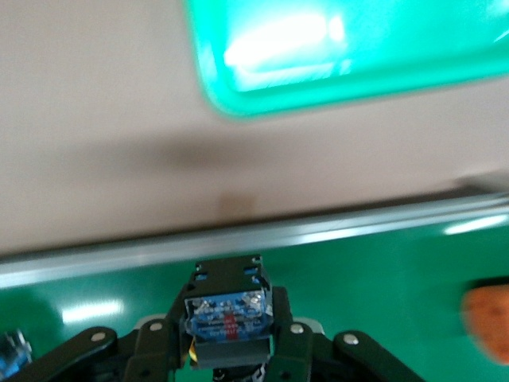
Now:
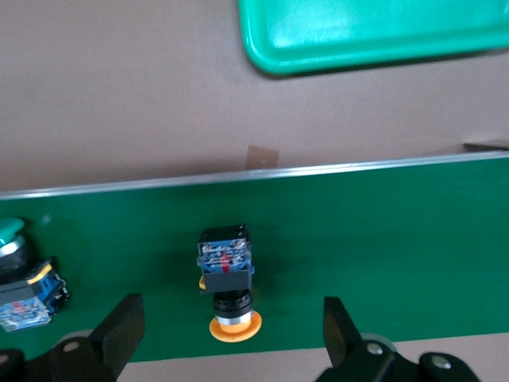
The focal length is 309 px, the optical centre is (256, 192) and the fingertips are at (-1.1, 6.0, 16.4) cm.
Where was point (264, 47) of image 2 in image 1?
[225, 90]
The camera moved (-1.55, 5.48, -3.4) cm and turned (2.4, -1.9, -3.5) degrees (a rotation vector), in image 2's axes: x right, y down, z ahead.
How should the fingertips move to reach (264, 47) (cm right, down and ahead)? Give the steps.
Same point in image 1: (225, 90)
Lens distortion: small
Corrected for the turn = (225, 90) rotated by (-2.4, 1.9, 3.5) degrees = (241, 103)
Parallax in y = 103 - 47 = 56 px
Pixels from centre = 103 - 192 = -89 px
Depth = (focal length × move down - pixels from centre × move ahead) / parallax = (309 × 5.48 - (-89) × (-3.4)) / 56 = (1693.32 - 302.6) / 56 = 1390.72 / 56 = 24.8 cm
Right of the camera = (x - centre x) × depth / focal length = (264 - 256) × 24.8 / 309 = 0.6 cm
Down from the camera = (y - centre y) × depth / focal length = (47 - 192) × 24.8 / 309 = -11.6 cm
From the fingertips = (right, down, depth) - fingertips = (0.6, -11.6, 24.8) - (-1.1, 6.0, 16.4) = (1.7, -17.6, 8.4) cm
Between the fingers? no
